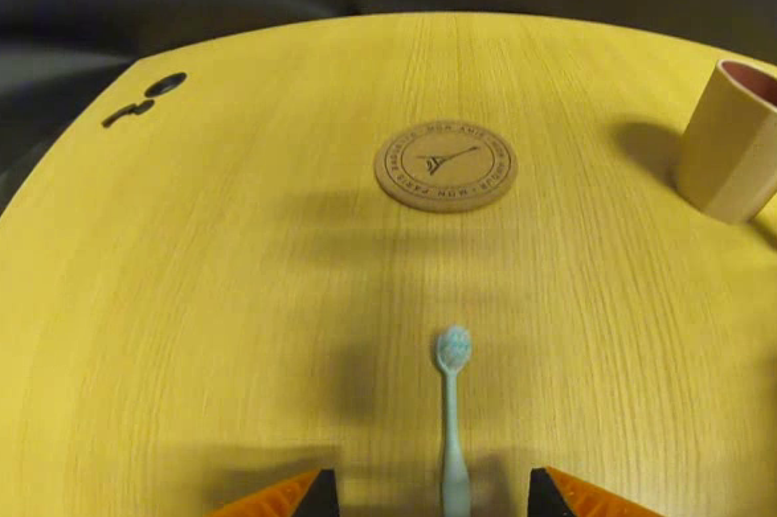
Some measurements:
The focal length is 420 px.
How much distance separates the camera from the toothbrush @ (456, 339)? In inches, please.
Maybe 8.0 inches.

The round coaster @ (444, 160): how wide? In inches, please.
Somewhere near 3.7 inches.

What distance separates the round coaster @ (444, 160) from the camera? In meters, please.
Its depth is about 0.273 meters.

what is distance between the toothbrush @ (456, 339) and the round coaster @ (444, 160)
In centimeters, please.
Somewhere around 14.5 centimeters.

